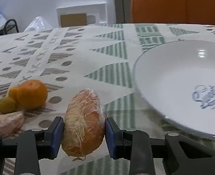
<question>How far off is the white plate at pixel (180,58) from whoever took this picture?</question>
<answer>11.8 inches.</answer>
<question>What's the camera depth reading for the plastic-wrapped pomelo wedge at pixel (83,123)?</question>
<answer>5.0 inches.</answer>
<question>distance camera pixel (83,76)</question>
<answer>12.3 inches.</answer>
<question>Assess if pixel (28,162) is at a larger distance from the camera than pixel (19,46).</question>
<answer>Nope.</answer>
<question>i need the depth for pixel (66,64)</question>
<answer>13.6 inches.</answer>
